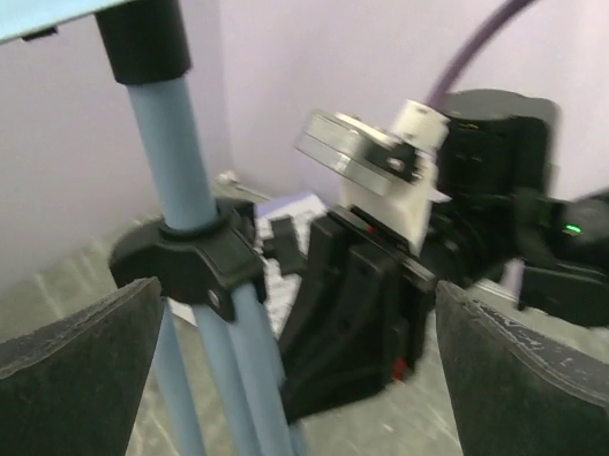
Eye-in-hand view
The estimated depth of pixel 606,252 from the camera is 262mm.
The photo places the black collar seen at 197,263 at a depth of 177mm.
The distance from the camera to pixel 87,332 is 102mm.
